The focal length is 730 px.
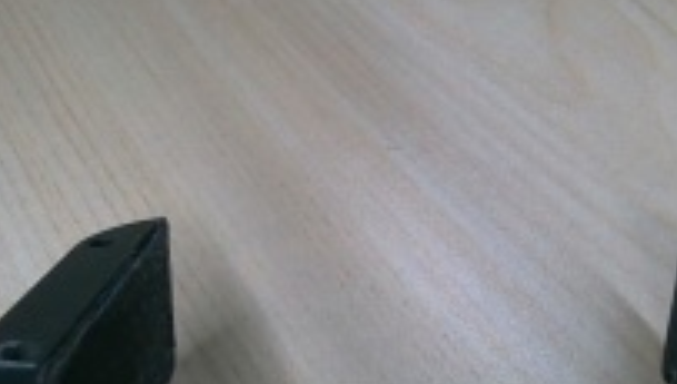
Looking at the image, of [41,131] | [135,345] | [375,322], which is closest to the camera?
[135,345]

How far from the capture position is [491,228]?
11.7 centimetres

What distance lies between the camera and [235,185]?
0.122 meters

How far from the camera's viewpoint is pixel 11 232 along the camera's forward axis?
11.9 cm

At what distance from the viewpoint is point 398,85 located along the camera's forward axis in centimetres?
13.3

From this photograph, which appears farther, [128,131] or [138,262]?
[128,131]

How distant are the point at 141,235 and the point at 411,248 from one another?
47mm

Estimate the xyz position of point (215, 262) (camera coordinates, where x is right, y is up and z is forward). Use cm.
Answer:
(-1.9, -1.1, 11.5)

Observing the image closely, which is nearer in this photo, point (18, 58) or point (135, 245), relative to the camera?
point (135, 245)

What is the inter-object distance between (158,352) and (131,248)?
0.043ft

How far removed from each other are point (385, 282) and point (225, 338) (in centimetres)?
2.6

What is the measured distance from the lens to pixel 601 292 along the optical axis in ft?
0.364

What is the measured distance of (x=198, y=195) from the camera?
12.2cm

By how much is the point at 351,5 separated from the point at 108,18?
0.156 ft

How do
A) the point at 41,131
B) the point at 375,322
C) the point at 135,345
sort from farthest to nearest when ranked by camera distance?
the point at 41,131 → the point at 375,322 → the point at 135,345

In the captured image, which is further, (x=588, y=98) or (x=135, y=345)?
(x=588, y=98)

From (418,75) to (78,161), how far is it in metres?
0.062

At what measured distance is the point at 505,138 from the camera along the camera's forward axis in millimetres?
126

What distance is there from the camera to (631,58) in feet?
0.442

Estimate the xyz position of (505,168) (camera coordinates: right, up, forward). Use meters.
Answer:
(0.028, 0.004, 0.123)

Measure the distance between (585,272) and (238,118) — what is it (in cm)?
6.4

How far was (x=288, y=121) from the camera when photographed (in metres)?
0.129

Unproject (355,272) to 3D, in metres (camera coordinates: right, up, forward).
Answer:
(0.003, -0.013, 0.114)
